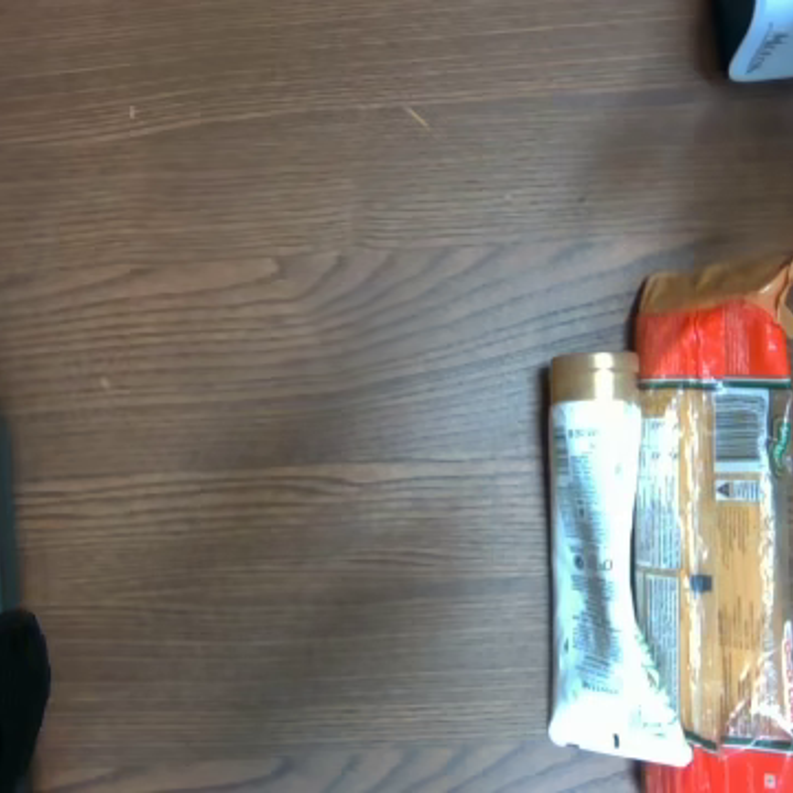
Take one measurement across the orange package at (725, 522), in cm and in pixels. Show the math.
Physical size ≈ 7.3 cm
Endpoints: (635, 522), (785, 523)
Apparent size = √((785 − 635)² + (523 − 522)²) = 150 px
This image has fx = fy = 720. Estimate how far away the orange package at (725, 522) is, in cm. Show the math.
Distance from the camera = focal length × physical size ÷ apparent size = 720 × 7.3 ÷ 150 = 35.0 cm
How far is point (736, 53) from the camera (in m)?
0.406
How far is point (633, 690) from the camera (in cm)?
35.6
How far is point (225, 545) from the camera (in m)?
0.410
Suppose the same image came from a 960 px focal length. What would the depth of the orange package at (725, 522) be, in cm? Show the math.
Distance from the camera = focal length × physical size ÷ apparent size = 960 × 7.3 ÷ 150 = 46.7 cm
